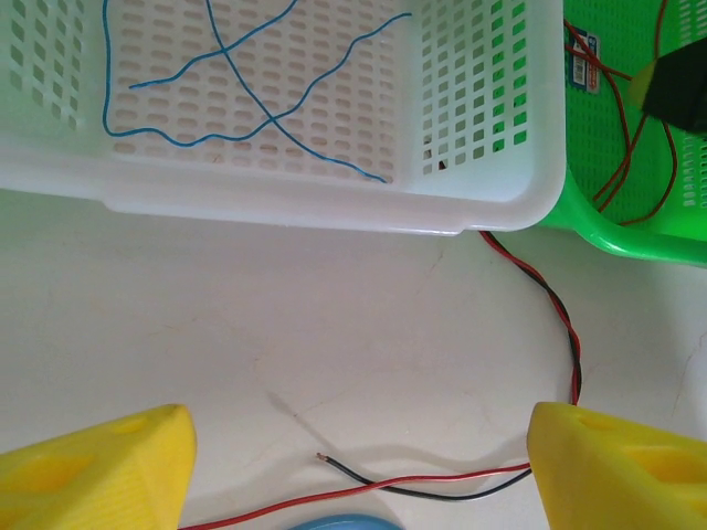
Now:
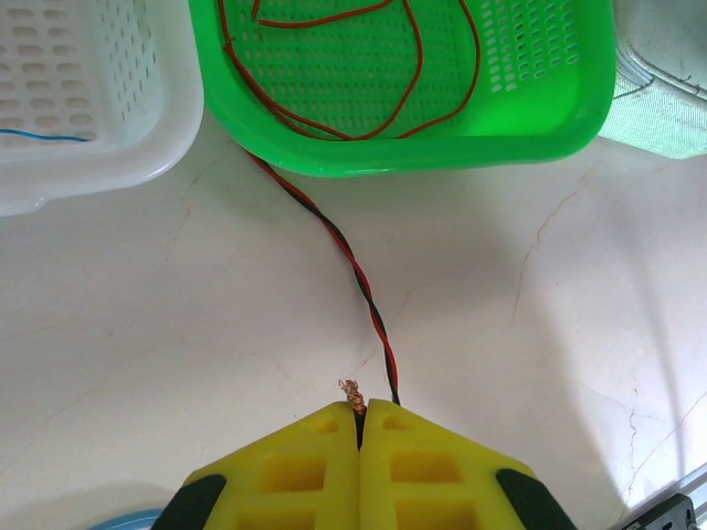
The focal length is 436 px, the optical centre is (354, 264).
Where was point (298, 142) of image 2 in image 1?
[604, 222]
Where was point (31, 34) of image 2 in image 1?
[369, 96]
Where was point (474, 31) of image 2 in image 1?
[673, 153]
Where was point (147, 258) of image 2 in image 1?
[406, 288]
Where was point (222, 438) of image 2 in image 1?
[430, 464]
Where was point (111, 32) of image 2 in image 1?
[439, 106]
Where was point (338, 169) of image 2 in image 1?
[627, 249]
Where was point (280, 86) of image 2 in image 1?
hidden
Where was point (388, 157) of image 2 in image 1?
[661, 247]
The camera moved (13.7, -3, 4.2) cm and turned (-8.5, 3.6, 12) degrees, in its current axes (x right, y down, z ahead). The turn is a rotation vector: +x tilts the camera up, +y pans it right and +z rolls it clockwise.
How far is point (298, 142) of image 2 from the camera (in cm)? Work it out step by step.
In image 1: (604, 222)
Lens distortion: small
With the camera's turn undone = (604, 222) rotated by (8.5, -3.6, -12) degrees = (556, 109)
Parallax in x = 556 - 298 = 258 px
Pixels from centre = 556 - 354 = 202 px
Depth = (focal length * move right - pixels from centre * move ahead) / parallax = (436 * 13.7 - 202 * 4.2) / 258 = (5973.2 - 848.4) / 258 = 5124.8 / 258 = 19.9 cm
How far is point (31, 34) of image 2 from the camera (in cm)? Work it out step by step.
In image 1: (369, 96)
Lens distortion: small
With the camera's turn undone = (369, 96) rotated by (8.5, -3.6, -12) degrees = (297, 20)
Parallax in x = 297 - 31 = 266 px
Pixels from centre = 297 - 354 = -57 px
Depth = (focal length * move right - pixels from centre * move ahead) / parallax = (436 * 13.7 - (-57) * 4.2) / 266 = (5973.2 - (-239.4)) / 266 = 6212.6 / 266 = 23.4 cm
